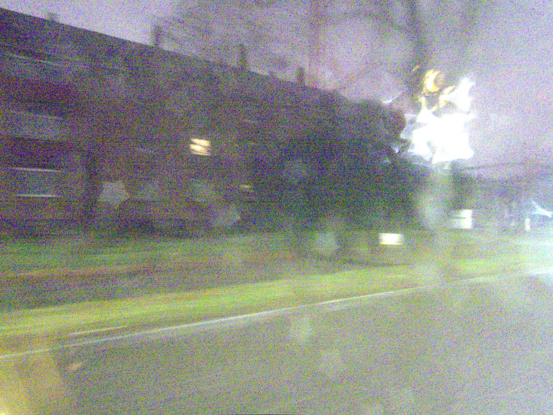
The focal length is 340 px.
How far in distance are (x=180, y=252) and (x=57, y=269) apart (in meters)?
2.77

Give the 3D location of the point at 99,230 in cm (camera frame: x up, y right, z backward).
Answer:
(-112, -902, -1700)

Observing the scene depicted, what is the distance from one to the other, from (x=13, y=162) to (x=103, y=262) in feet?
44.5

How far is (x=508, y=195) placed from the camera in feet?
101

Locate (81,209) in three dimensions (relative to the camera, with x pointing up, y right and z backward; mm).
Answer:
(-116, -10800, -18533)

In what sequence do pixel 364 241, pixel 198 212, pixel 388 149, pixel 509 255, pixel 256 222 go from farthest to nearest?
pixel 198 212, pixel 388 149, pixel 256 222, pixel 364 241, pixel 509 255

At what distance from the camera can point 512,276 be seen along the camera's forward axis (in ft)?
29.5

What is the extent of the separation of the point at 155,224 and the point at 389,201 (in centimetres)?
1370

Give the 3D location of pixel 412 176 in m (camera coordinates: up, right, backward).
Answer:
(1.34, 6.03, -15.36)

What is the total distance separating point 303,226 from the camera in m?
13.6

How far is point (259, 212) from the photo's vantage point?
53.4ft

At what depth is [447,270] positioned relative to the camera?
26.1ft

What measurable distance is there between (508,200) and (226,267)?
103ft

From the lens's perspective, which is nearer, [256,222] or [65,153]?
[256,222]

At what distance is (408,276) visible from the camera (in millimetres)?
7338

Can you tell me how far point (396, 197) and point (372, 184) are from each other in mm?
1559

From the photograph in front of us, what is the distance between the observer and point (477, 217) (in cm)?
3962

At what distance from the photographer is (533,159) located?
122ft

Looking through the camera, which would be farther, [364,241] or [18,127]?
[18,127]

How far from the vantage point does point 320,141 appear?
50.0 feet

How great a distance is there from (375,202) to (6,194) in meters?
17.9

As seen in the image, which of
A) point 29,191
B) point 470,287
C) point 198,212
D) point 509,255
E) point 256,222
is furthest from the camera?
point 198,212

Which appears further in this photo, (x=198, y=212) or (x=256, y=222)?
(x=198, y=212)
